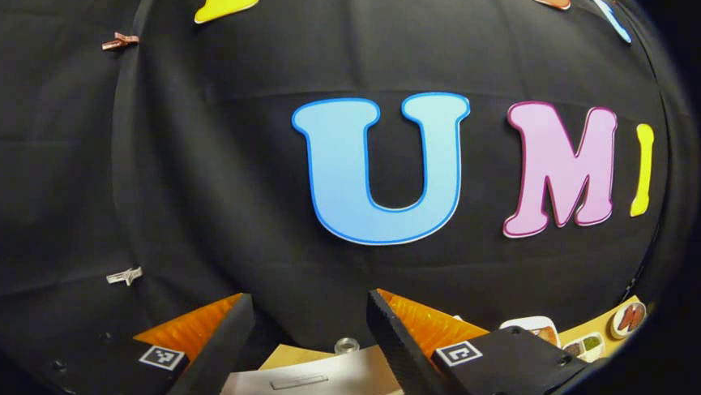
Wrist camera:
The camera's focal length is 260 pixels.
the surface at (167, 291) depth from viewpoint - 20.7 inches
the surface at (450, 66) camera depth - 15.9 inches
depth at the surface at (455, 303) - 19.1 inches
Euclidean the surface at (407, 6)–the surface at (433, 271) - 23.6 inches
the surface at (143, 196) depth (from camera) - 19.1 inches
the surface at (407, 6) distance from lens - 15.1 inches
the surface at (375, 34) depth - 15.8 inches
range to the surface at (433, 271) - 18.7 inches
